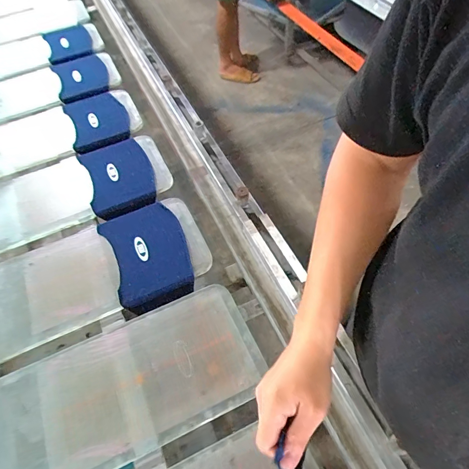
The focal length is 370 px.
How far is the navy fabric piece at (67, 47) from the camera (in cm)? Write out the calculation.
Endpoints: (50, 49), (91, 37)
Physical size ≈ 13.6 cm
Size in the image = sqrt((91 - 50)^2 + (49 - 37)^2) = 43 px
Depth = focal length * physical size / size in the image = 370 * 13.6 / 43 = 117.0 cm
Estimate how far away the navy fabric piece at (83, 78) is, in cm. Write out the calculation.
Endpoints: (58, 93), (109, 79)
Physical size ≈ 15.4 cm
Size in the image = sqrt((109 - 58)^2 + (93 - 79)^2) = 53 px
Depth = focal length * physical size / size in the image = 370 * 15.4 / 53 = 107.5 cm
